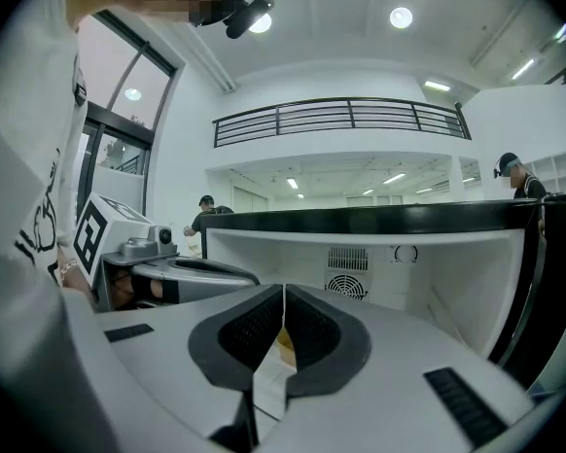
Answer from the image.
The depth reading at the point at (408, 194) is 4.05 m.
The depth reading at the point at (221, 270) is 0.14 m.
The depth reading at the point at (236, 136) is 2.93 m.
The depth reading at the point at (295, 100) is 2.51 m.
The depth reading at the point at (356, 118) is 2.31 m.
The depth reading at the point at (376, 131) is 2.14 m.
